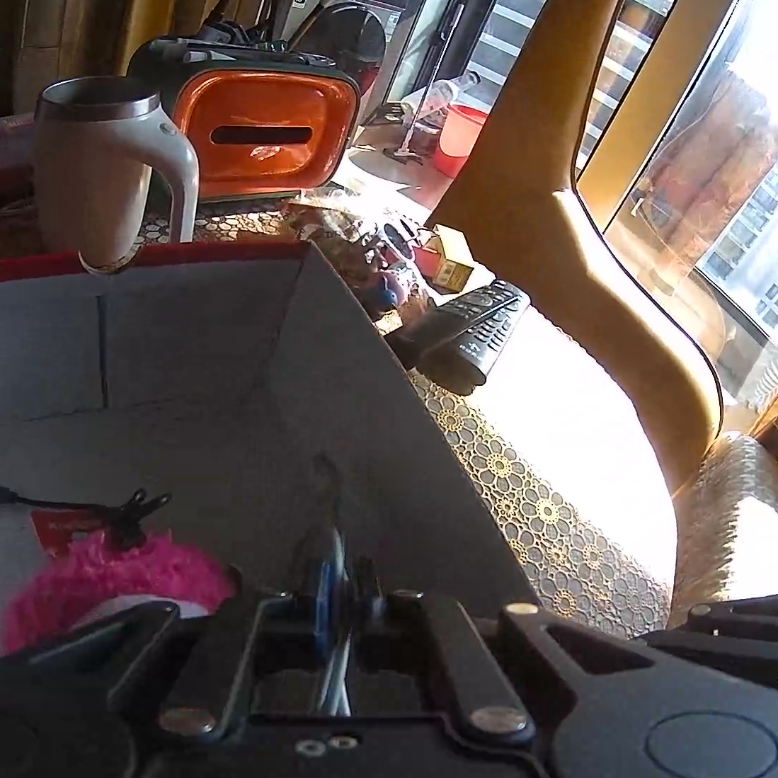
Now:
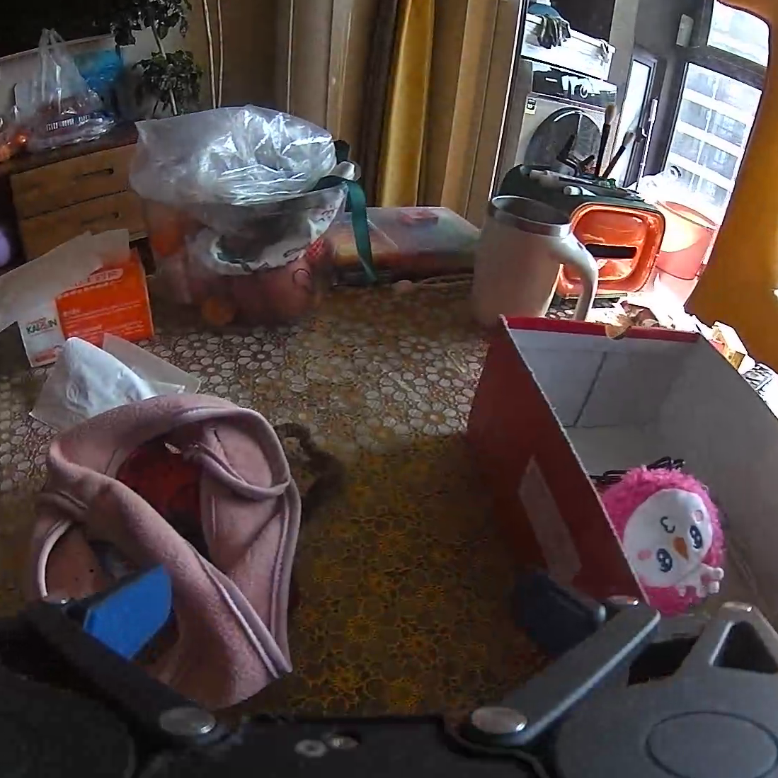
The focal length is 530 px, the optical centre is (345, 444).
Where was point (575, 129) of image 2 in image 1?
[359, 28]
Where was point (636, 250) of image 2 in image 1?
[311, 132]
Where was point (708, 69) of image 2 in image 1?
out of view
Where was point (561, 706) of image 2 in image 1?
on the gripper
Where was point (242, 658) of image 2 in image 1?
out of view
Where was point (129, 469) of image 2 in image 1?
out of view
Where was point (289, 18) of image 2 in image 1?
out of view
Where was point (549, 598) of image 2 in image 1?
on the gripper
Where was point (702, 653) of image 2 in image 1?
on the gripper
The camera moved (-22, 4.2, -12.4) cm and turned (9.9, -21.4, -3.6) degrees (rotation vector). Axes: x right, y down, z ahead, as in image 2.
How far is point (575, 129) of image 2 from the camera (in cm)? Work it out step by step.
In image 1: (359, 28)
Lens distortion: too large to triangulate
Estimated depth ~ 166.8 cm
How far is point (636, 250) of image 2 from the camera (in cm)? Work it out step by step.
In image 1: (311, 132)
Lens distortion: too large to triangulate
Estimated depth ~ 56.8 cm
